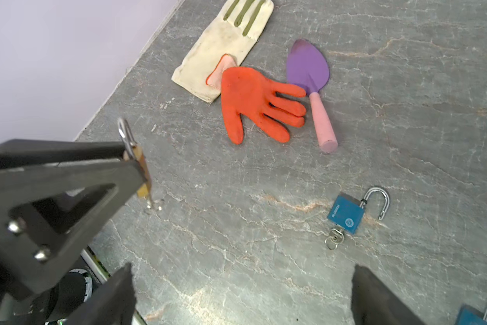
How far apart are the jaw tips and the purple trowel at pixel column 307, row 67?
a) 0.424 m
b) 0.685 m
a

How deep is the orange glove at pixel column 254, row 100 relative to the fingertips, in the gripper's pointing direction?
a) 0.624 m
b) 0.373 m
b

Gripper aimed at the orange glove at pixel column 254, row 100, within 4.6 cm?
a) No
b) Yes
a

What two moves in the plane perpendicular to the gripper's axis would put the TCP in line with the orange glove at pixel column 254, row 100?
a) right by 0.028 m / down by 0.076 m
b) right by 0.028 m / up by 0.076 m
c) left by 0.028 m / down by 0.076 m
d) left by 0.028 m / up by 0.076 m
a

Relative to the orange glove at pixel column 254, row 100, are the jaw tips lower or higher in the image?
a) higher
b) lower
b

